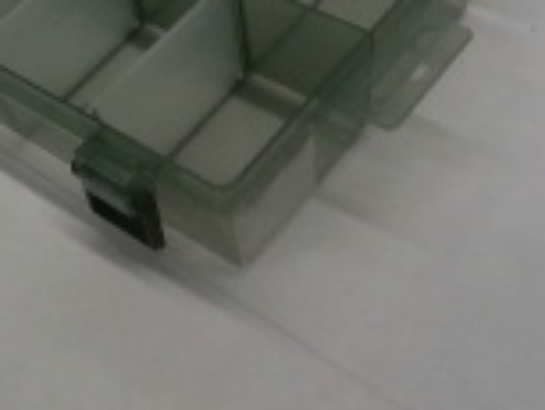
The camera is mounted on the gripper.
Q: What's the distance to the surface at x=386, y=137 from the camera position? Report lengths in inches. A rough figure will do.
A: 10 inches
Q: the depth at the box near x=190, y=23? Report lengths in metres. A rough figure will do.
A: 0.23 metres
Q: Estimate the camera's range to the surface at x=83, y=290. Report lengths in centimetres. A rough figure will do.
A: 23 centimetres
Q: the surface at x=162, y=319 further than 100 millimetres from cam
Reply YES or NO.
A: YES
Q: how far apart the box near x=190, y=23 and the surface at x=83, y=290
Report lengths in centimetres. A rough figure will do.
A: 8 centimetres
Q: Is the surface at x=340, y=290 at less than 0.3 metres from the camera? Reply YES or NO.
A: YES
